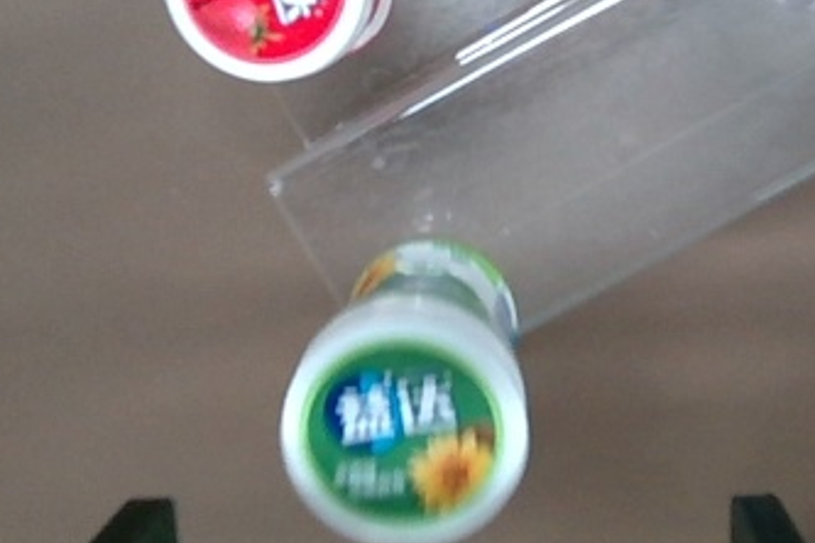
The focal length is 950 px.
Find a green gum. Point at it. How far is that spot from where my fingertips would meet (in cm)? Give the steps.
Where the fingertips would meet: pixel (463, 506), depth ≈ 15.5 cm
Green gum: pixel (405, 417), depth ≈ 20.5 cm
Ahead = object depth − fingertip depth = 20.5 − 15.5 = 5.0 cm
Right of the fingertips ≈ -1.6 cm
Down from the fingertips ≈ -0.2 cm
Distance = √(ahead² + right² + down²) = √(5.0² + (-1.6)² + (-0.2)²) = 5.3 cm
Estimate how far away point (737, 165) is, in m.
0.29
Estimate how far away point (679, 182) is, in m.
0.29
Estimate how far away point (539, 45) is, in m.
0.28
